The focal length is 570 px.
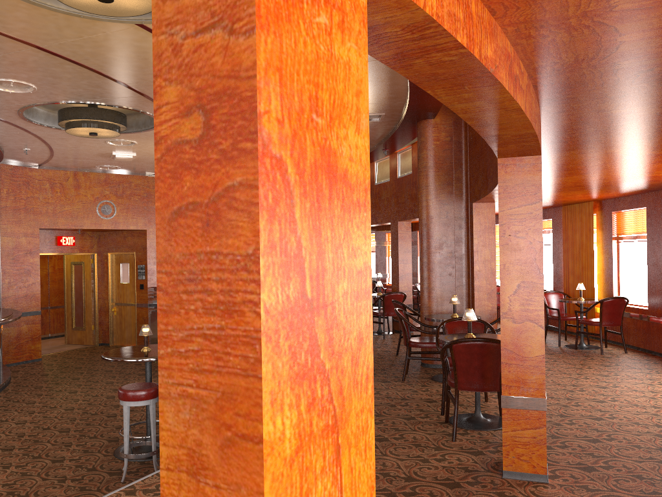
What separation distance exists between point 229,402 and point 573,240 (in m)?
9.87

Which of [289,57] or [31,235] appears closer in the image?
[289,57]

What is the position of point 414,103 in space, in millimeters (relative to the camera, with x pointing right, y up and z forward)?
(940, 1733, 6488)

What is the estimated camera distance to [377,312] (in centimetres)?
1001

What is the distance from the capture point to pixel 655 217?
7.85 metres

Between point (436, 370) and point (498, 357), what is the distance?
2.88 metres

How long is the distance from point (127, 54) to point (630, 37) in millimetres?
4096

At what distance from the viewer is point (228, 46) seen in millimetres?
950

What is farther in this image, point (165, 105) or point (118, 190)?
point (118, 190)

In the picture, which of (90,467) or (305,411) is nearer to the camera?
(305,411)

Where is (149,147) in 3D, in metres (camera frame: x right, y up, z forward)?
(-2.88, 1.72, 9.08)

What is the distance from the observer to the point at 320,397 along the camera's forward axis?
3.41ft

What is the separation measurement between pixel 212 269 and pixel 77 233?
12.0 m

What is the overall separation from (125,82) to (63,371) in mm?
5842

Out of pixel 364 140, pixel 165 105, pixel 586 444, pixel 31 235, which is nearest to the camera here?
pixel 165 105

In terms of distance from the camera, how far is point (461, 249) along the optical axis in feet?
23.8

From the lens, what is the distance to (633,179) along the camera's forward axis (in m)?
6.50

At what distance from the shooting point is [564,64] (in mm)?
2464

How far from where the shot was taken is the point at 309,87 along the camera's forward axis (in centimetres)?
102

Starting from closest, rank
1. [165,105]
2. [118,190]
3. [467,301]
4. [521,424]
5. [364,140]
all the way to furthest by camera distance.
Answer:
[165,105] → [364,140] → [521,424] → [467,301] → [118,190]

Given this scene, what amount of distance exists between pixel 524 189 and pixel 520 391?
4.20ft

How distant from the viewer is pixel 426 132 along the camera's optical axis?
7.29 metres

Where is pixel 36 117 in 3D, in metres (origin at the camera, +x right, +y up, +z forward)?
(-3.74, 1.76, 7.28)
